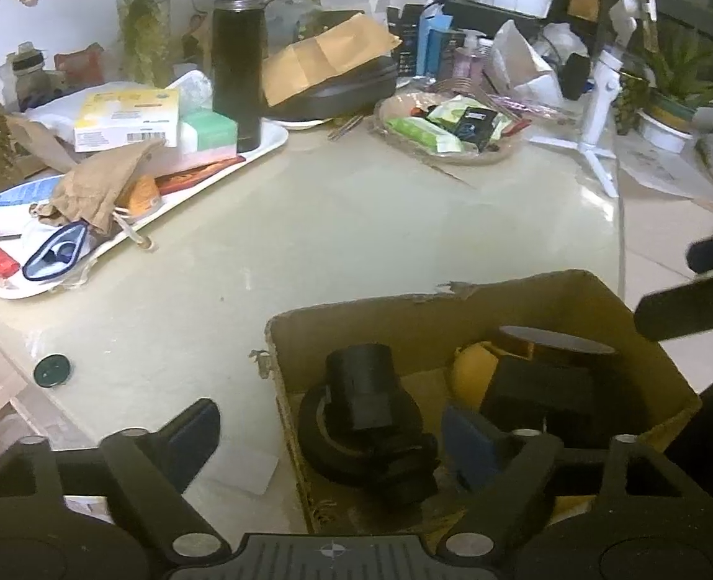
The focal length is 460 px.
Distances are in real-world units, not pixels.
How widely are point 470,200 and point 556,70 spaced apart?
0.76m

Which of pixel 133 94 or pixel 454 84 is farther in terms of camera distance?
pixel 454 84

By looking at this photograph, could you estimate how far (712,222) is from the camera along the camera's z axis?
1.12 m

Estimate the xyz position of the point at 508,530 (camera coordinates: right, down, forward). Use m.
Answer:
(0.025, 0.038, 0.063)

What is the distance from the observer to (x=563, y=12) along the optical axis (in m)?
1.18

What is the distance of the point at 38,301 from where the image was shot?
0.34m

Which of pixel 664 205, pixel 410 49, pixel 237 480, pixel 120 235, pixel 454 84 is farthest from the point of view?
pixel 664 205

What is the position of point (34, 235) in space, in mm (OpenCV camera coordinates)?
(-270, -48, 319)

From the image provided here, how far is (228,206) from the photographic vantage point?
47.1 centimetres

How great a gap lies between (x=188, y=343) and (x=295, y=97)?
1.360 ft

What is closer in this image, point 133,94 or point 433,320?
point 433,320

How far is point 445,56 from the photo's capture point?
817mm

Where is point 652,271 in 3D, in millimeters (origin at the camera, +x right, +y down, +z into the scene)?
(961, -67, 1273)

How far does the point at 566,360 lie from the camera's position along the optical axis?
30.8 centimetres

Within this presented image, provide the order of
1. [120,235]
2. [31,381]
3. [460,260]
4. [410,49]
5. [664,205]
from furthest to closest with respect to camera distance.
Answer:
[664,205] → [410,49] → [460,260] → [120,235] → [31,381]

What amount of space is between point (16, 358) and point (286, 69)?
0.50 metres

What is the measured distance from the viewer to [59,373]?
279mm

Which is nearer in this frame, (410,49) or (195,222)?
(195,222)

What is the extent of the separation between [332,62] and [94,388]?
0.52 meters

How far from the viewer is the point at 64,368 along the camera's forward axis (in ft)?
0.93

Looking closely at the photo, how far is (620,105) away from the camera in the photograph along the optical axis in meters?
1.36

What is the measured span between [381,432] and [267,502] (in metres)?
0.08

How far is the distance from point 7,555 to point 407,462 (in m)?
0.20
